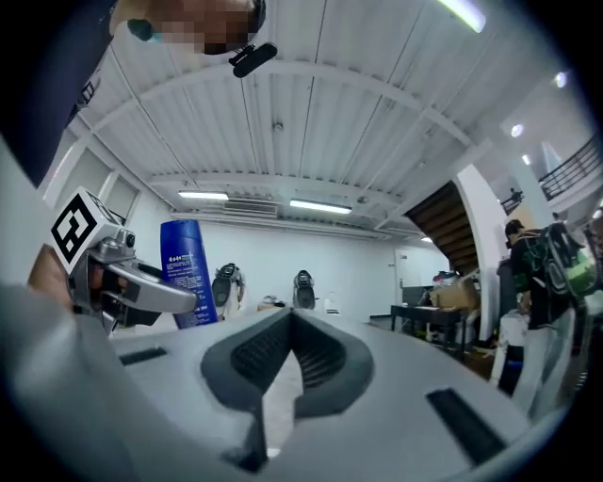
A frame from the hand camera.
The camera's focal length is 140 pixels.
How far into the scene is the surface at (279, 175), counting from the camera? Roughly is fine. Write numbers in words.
two hundred forty-one centimetres
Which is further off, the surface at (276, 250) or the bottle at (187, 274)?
the surface at (276, 250)
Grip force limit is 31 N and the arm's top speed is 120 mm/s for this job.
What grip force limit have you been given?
31 N
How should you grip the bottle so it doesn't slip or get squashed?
Firmly but gently, around its middle
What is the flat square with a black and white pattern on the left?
A fiducial marker
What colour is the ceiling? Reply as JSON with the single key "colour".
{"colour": "white"}
